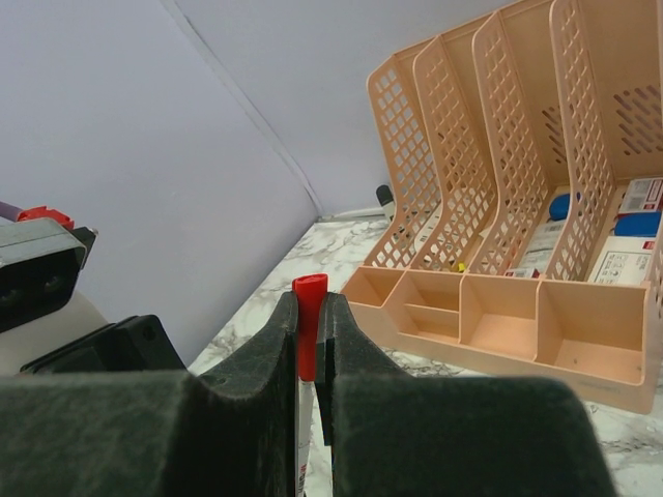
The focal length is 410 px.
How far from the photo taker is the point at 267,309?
78.1cm

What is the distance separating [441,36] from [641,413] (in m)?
0.472

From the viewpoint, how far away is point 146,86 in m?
0.741

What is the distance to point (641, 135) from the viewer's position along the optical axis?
47.6 centimetres

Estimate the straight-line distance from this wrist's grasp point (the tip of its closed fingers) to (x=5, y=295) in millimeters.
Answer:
127

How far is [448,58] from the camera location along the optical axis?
544 mm

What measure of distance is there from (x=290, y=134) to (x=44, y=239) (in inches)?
29.13

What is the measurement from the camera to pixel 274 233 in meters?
0.927

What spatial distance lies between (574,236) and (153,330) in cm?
42.0

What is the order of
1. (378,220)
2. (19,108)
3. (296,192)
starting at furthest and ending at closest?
(296,192), (378,220), (19,108)

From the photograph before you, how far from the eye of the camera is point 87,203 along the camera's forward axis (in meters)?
0.682

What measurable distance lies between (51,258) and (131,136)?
0.640 metres

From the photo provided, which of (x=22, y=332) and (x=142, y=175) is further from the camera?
(x=142, y=175)

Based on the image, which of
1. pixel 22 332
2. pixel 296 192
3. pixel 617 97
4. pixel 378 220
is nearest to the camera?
pixel 22 332

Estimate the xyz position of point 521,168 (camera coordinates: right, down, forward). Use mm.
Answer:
(244, -107, 527)

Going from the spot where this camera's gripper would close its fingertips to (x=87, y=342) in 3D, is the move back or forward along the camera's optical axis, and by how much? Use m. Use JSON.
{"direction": "forward", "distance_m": 0.038}

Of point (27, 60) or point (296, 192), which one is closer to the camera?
point (27, 60)

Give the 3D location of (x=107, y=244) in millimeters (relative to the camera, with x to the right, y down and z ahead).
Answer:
(-392, -10, 703)

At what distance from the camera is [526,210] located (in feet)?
1.768

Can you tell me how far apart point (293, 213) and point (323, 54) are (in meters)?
0.385

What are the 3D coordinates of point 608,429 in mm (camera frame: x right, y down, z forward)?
(232, 150, 339)

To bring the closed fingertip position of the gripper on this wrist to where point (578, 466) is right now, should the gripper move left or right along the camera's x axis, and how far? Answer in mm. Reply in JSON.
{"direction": "right", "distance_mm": 25}

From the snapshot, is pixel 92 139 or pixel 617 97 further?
pixel 92 139

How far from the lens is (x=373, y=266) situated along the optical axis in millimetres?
542

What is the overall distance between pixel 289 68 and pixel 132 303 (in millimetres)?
511

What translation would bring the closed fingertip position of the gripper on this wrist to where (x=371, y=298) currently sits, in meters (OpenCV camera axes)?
(0.059, 0.048, 0.415)

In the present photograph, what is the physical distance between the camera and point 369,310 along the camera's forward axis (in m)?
0.493
